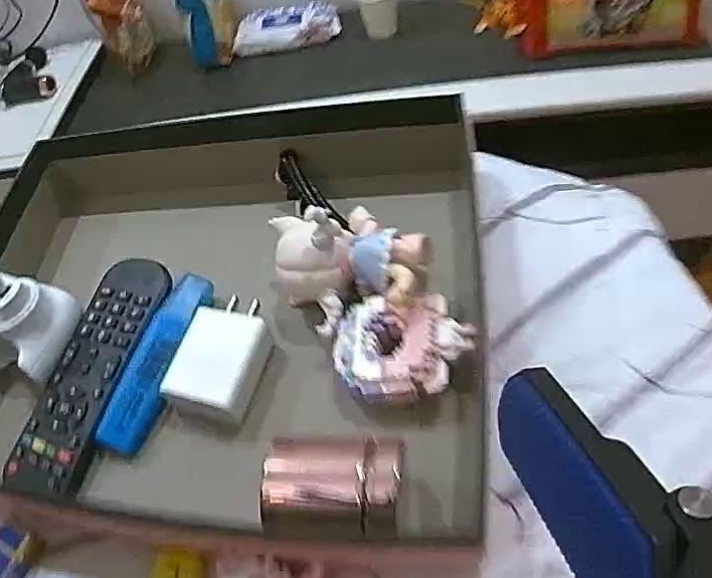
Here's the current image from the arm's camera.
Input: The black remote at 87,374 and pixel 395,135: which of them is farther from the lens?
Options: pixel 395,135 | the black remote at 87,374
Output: pixel 395,135
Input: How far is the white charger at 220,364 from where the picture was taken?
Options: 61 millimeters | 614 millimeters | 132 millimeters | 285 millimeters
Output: 285 millimeters
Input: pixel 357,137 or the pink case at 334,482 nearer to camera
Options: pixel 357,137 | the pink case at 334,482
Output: the pink case at 334,482
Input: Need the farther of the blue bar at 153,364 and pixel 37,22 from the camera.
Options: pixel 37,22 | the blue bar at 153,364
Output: pixel 37,22
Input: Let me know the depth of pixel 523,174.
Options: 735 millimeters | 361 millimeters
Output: 361 millimeters
